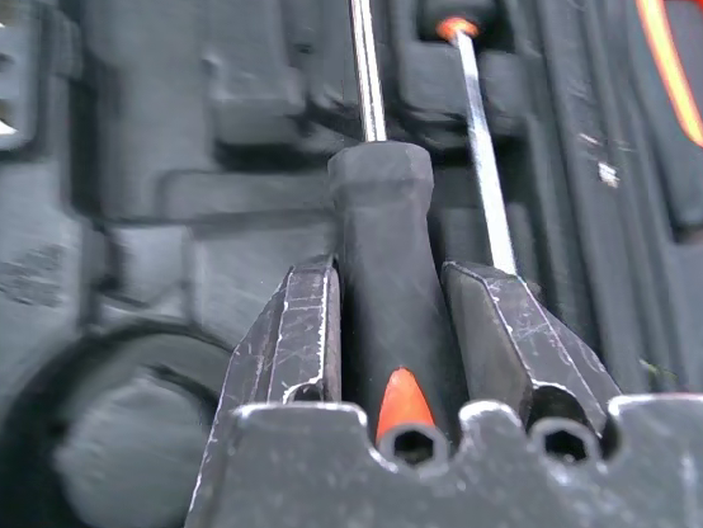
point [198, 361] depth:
4 in
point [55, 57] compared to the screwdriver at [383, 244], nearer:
the screwdriver at [383, 244]
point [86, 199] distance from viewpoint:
4 in
